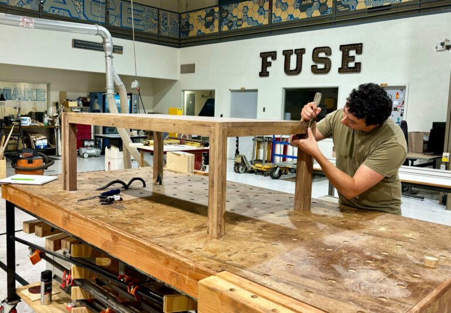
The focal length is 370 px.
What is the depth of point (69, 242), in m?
1.94
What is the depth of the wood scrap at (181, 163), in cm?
286.3
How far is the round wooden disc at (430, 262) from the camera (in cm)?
106.2
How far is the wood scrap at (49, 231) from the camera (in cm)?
210.7
